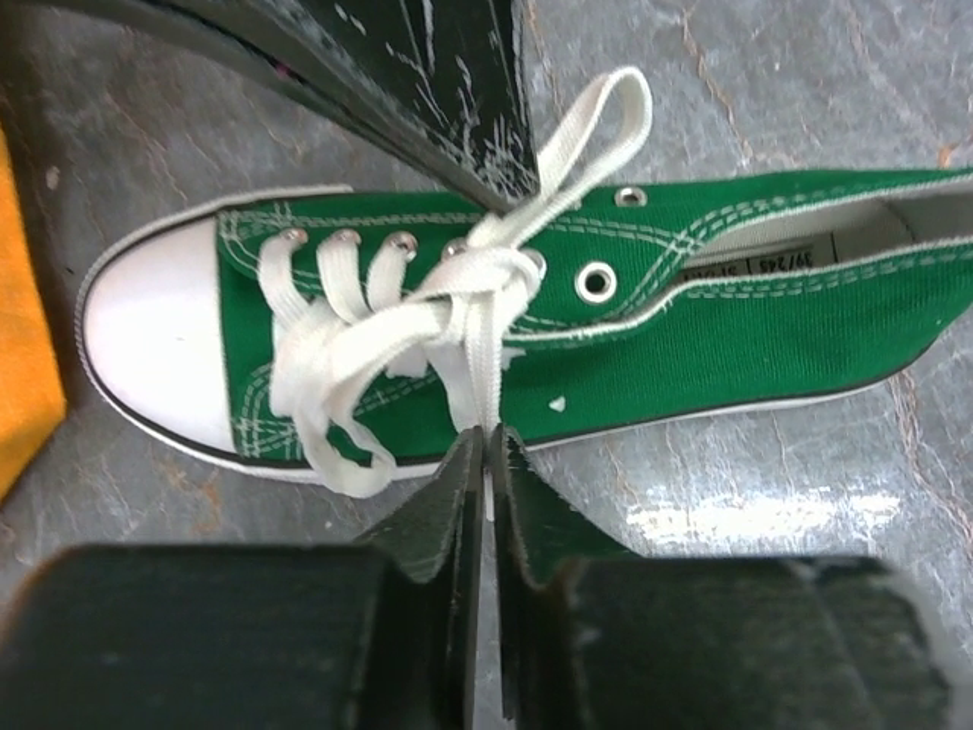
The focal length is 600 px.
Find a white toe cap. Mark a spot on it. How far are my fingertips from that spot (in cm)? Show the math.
Where the fingertips would meet: pixel (488, 442), depth ≈ 14.9 cm
White toe cap: pixel (149, 315), depth ≈ 17.2 cm
Forward = object depth - fingertip depth = 17.2 - 14.9 = 2.3 cm
Right of the fingertips ≈ -9.9 cm
Down from the fingertips ≈ -3.4 cm
Total distance = sqrt(forward^2 + right^2 + down^2) = sqrt(2.3^2 + (-9.9)^2 + (-3.4)^2) = 10.7 cm
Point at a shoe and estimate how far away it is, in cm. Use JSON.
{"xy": [654, 303], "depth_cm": 14.2}
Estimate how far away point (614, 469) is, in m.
0.20
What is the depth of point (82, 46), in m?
0.22
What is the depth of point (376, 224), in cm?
16.1
